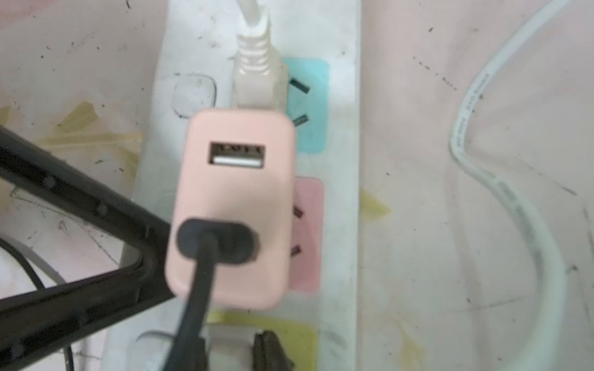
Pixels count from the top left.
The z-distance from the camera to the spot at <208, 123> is 0.084 m.
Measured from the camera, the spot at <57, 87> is 0.156 m away.
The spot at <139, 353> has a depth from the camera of 0.115 m.
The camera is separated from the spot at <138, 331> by 0.117 m.
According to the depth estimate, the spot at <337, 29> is 0.142 m from the camera.
